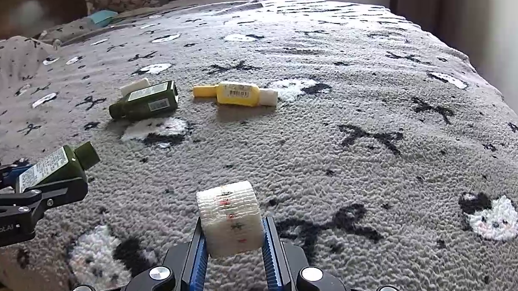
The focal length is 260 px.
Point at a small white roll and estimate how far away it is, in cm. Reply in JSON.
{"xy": [231, 219], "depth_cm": 11.1}
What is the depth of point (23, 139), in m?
0.384
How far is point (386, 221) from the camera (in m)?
0.184
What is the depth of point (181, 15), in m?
0.991
